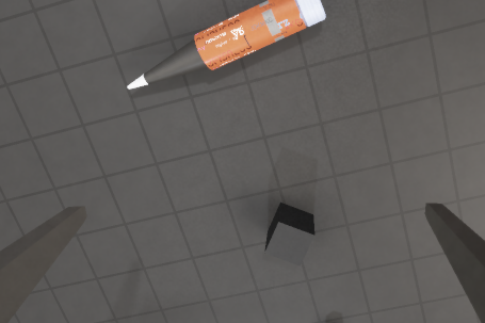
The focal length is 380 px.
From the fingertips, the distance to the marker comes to 92 mm.
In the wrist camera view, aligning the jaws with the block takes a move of 11 mm right and 60 mm down.
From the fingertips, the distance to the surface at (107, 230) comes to 159 mm.
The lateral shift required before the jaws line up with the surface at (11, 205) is 153 mm left.
